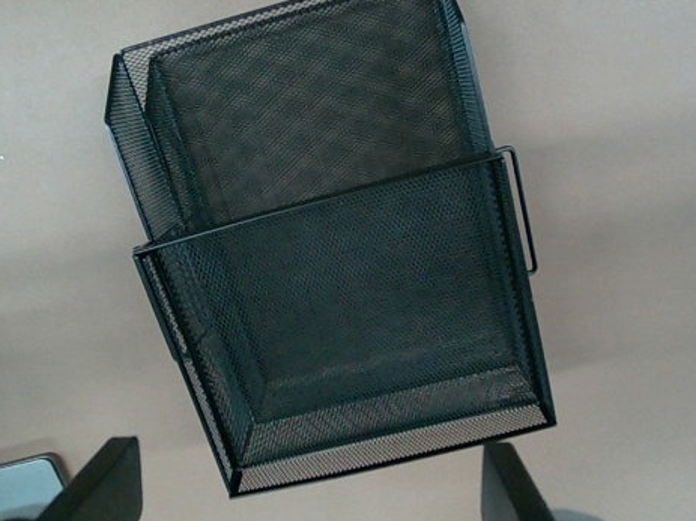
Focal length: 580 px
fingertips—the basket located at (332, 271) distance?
Looks like 0.376 m.
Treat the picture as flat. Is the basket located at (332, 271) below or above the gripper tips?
The basket located at (332, 271) appears above the gripper tips in the picture.
